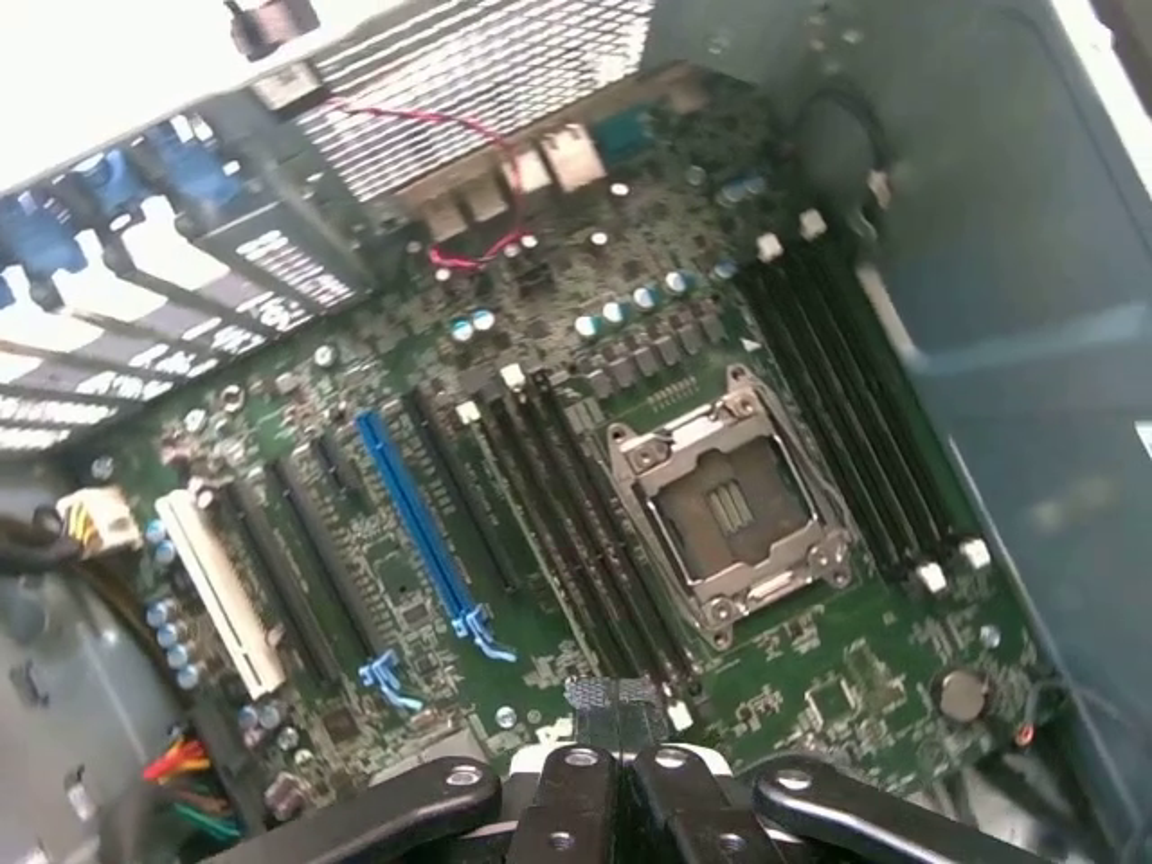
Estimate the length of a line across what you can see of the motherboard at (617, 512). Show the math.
Real size: about 31.9 cm
Edges: (197, 705), (906, 381)
Size in the image = sqrt((906 - 197)^2 + (705 - 381)^2) = 780 px
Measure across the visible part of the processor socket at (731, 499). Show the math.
Real size: about 8.5 cm
Edges: (686, 414), (783, 597)
Size in the image = sqrt((783 - 686)^2 + (597 - 414)^2) = 207 px
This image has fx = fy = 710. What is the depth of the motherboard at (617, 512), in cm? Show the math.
Depth = focal length * real size / size in the image = 710 * 31.9 / 780 = 29.0 cm
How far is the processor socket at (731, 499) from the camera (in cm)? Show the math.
Depth = focal length * real size / size in the image = 710 * 8.5 / 207 = 29.2 cm
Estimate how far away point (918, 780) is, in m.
0.298
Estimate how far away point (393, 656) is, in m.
0.290
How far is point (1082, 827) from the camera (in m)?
0.313
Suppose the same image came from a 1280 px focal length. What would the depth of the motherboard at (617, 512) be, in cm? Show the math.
Depth = focal length * real size / size in the image = 1280 * 31.9 / 780 = 52.3 cm
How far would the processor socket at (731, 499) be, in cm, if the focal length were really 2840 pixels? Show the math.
Depth = focal length * real size / size in the image = 2840 * 8.5 / 207 = 116.6 cm
